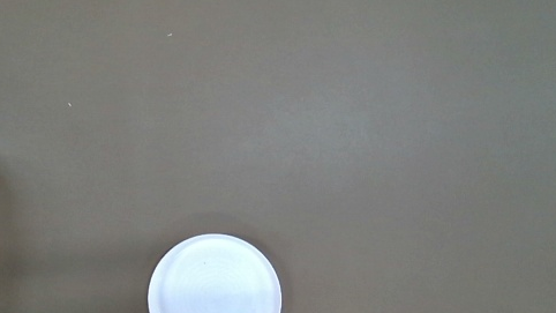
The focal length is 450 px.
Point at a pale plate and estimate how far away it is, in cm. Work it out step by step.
Pixel: (213, 281)
Endpoints: (148, 299), (280, 299)
Span in pixels = 280 − 148 = 132 px
Physical span ≈ 18.4 cm
Distance from the camera = focal length × physical span ÷ span in pixels = 450 × 18.4 ÷ 132 = 62.7 cm
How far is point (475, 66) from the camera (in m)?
0.604
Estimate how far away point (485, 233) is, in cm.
62.1
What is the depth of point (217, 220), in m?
0.624
